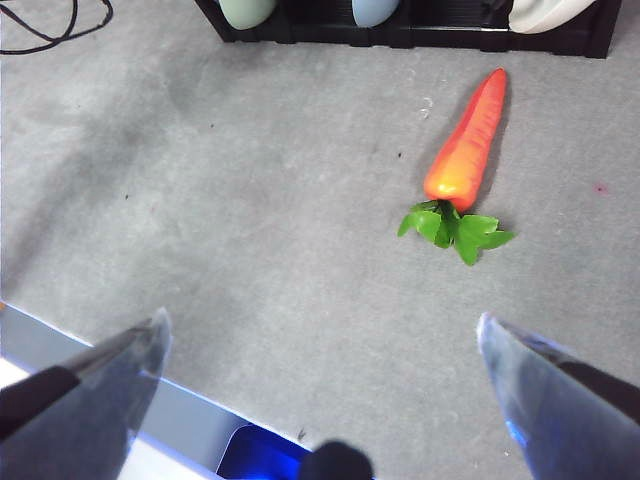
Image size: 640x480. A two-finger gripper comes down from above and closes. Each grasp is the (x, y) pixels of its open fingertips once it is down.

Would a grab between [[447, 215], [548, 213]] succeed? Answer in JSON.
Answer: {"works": false, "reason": "finger_hits_object"}

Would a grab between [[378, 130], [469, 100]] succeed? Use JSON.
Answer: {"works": false, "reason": "finger_hits_object"}

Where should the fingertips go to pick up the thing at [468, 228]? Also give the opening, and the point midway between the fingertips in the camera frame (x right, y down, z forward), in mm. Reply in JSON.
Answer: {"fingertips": [[435, 147], [502, 167]], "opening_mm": 58, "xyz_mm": [116, -68, 374]}

